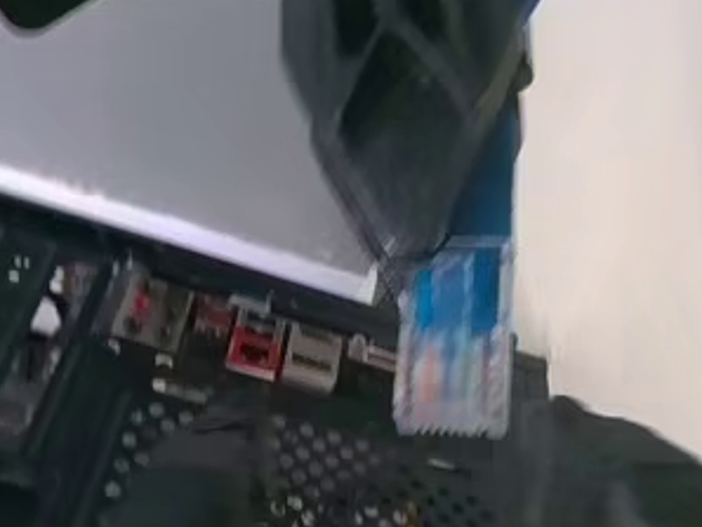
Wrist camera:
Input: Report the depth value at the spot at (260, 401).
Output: Maybe 336 millimetres.
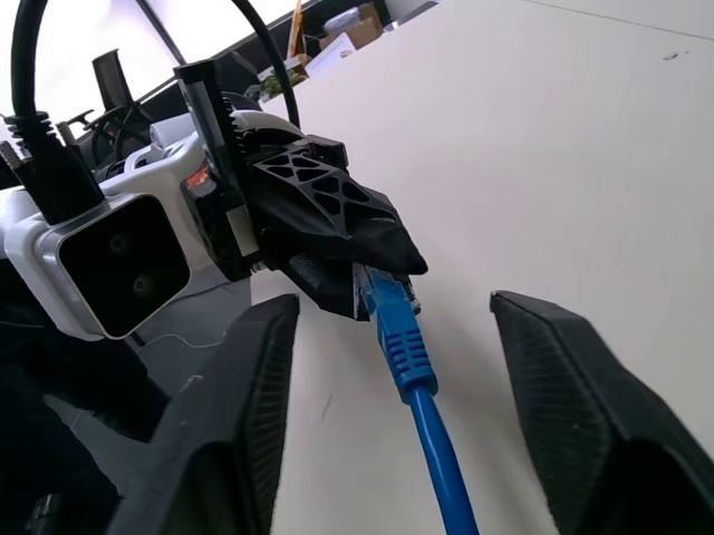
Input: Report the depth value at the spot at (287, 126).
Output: Maybe 197 millimetres.
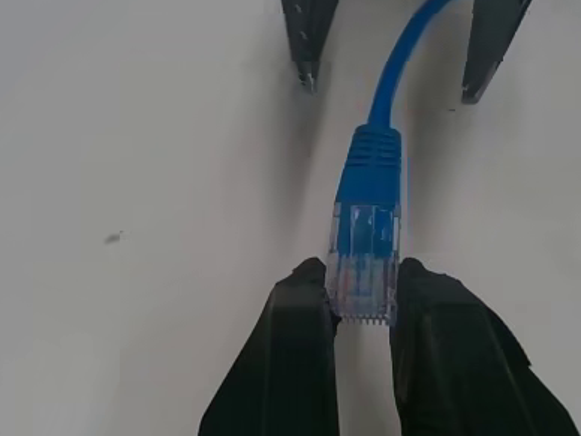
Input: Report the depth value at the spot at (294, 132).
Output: Maybe 186 millimetres.
